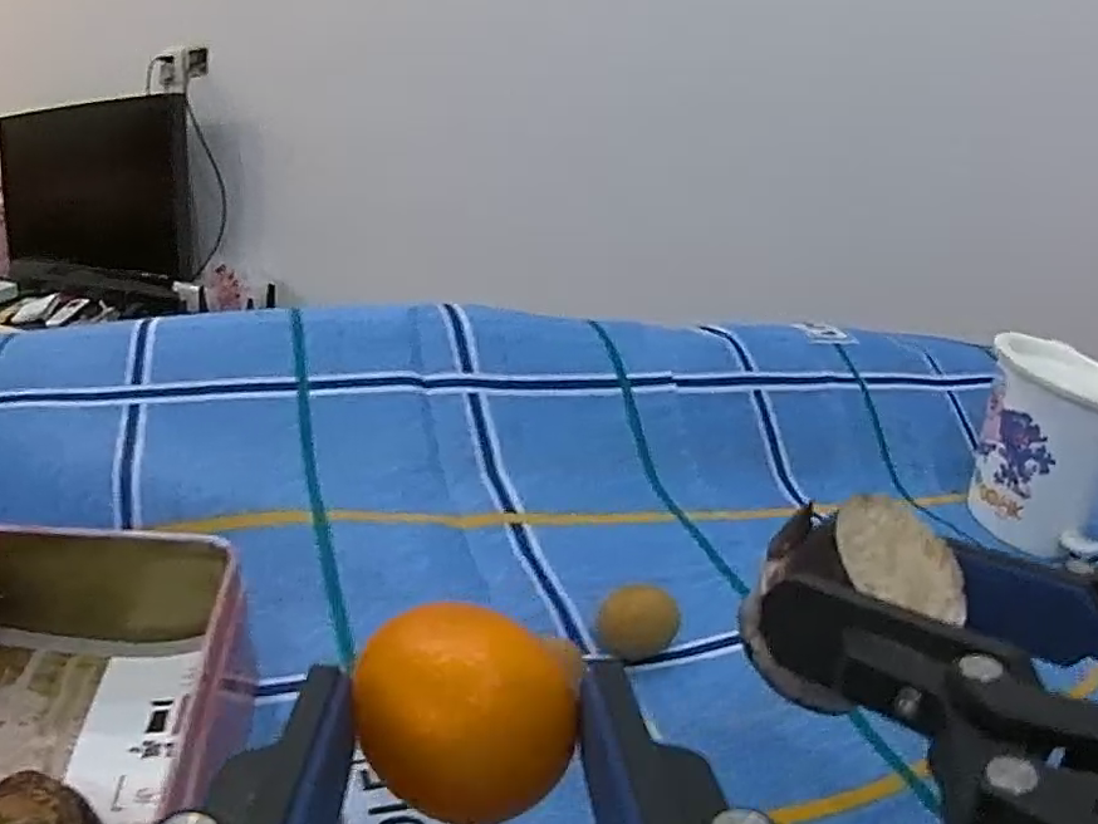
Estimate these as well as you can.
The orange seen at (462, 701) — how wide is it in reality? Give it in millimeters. Around 38mm, I'd say.
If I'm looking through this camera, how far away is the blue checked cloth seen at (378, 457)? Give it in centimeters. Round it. Its depth is about 33cm.
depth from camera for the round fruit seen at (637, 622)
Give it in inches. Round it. It's about 10in away.
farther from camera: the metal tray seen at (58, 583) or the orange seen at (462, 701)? Probably the metal tray.
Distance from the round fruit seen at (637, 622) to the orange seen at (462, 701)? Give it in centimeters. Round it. I get 15cm.
